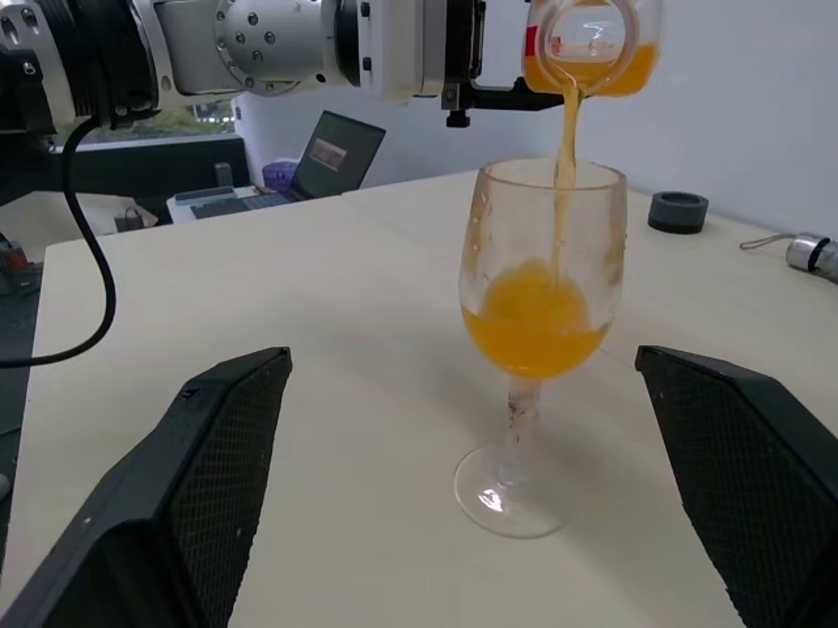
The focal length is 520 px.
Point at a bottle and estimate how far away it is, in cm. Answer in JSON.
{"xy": [563, 51], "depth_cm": 21.6}
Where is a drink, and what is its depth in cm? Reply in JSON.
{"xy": [530, 327], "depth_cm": 21.6}
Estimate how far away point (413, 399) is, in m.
0.35
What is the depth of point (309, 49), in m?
0.27
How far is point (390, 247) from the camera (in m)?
0.59
